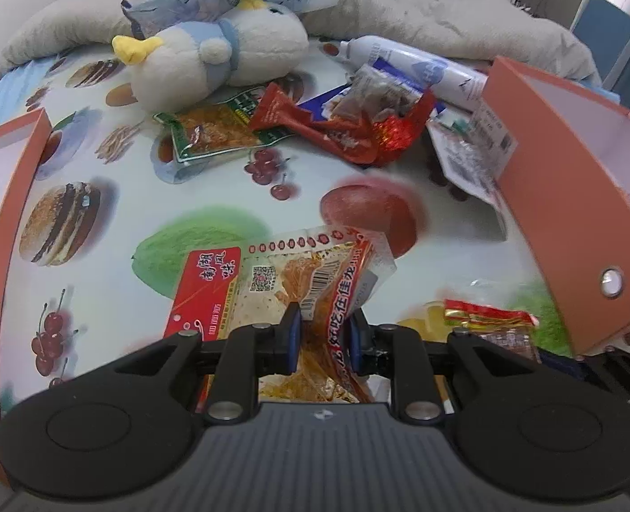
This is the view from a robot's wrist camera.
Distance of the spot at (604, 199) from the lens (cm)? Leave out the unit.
18.3
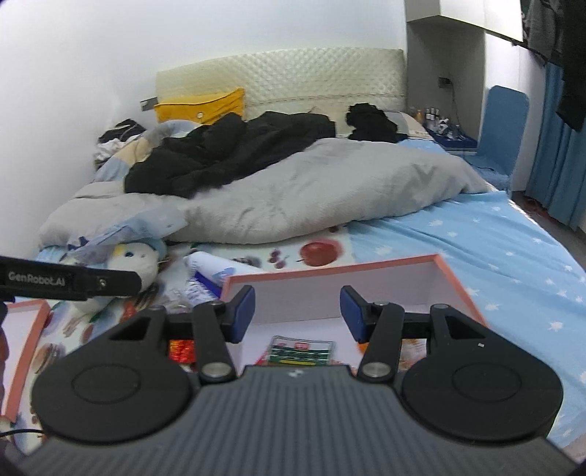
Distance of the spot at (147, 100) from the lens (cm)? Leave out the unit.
173.6
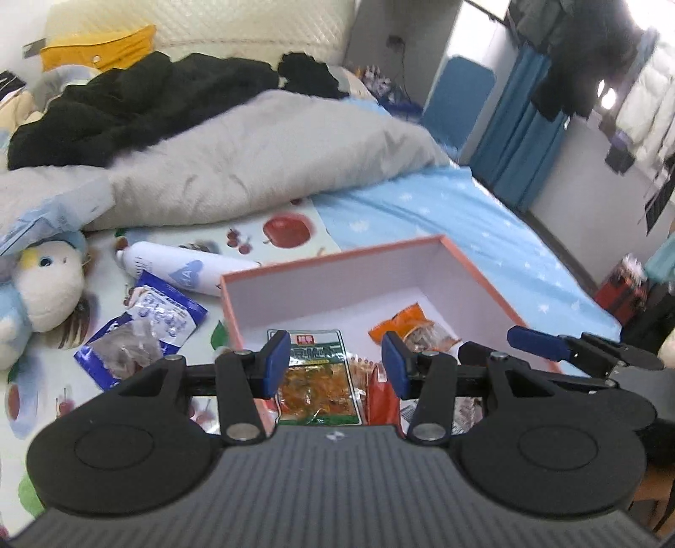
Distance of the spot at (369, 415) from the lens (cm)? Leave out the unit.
32.5
